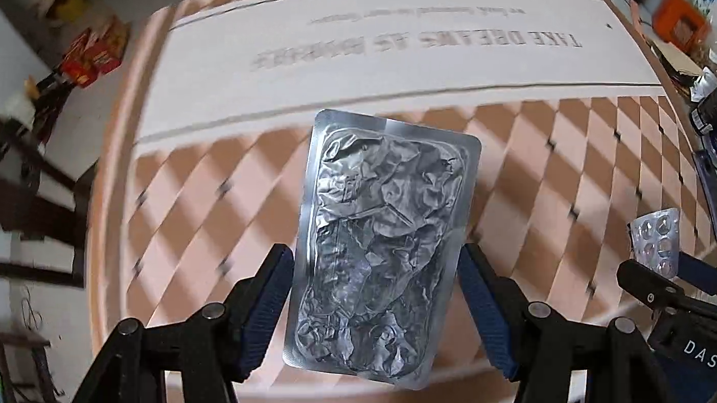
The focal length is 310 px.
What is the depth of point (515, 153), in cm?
31.4
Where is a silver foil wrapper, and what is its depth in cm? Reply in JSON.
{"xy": [387, 188], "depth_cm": 10.6}
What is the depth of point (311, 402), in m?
0.22
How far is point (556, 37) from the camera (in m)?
0.39
